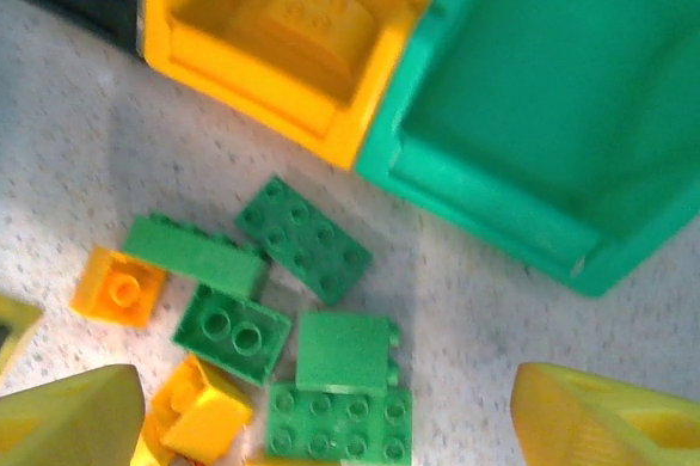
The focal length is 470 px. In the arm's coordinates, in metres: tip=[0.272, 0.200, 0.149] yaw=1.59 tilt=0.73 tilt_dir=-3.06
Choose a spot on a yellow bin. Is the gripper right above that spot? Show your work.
Yellow bin: at (287, 19)
Going straight down, the gripper lands at: (338, 364)
Error right in the image ≈ -0.025 m
Error up in the image ≈ 0.173 m
Image right, in the arm's axes = (cos(yaw), sin(yaw)) = (cos(1.59), sin(1.59)) = (-0.019, 1.000)
Image up, in the arm's axes = (-sin(yaw), cos(yaw)) = (-1.000, -0.019)
Move = error right · image right + error up · image up = -0.025 · (-0.019, 1.000) + 0.173 · (-1.000, -0.019) = (-0.173, -0.028) m
Target = tip + move = (0.272, 0.200) + (-0.173, -0.028) = (0.099, 0.172) m
Length of the move = √((-0.173)² + (-0.028)²) = 0.175 m
Lined up (within 0.02 m)? 0.175 ≥ 0.02, so no
